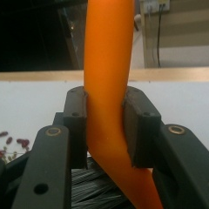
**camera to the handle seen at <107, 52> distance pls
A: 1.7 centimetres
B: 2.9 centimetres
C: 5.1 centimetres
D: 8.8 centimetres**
D

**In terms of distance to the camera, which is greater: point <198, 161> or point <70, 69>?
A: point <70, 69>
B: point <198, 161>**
A

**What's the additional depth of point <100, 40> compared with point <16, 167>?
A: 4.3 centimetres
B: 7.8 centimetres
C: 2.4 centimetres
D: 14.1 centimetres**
C

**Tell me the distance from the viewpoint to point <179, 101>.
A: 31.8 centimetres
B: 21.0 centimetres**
A

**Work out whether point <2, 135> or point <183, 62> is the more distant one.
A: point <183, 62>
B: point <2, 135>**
A

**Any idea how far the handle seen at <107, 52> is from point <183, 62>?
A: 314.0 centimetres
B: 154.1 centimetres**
B

